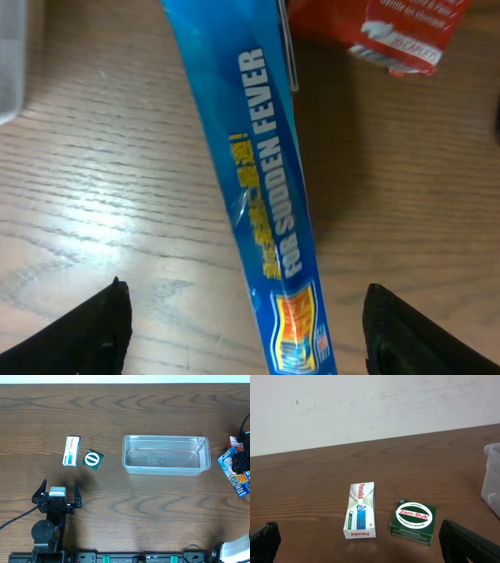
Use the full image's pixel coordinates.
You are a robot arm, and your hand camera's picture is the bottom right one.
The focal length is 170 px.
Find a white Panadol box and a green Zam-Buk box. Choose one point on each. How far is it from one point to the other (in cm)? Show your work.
White Panadol box: pixel (360, 511), depth ≈ 28.8 cm
Green Zam-Buk box: pixel (413, 522), depth ≈ 26.0 cm
Gap in the image plane ≈ 8.2 cm
Depth gap = 28.8 − 26.0 = 2.8 cm
Straight-line distance = √(gap in the image plane² + depth gap²) = √(8.2² + 2.8²) = 8.7 cm
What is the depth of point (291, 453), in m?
0.623
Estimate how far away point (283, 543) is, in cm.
29.2
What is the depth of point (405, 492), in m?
0.355
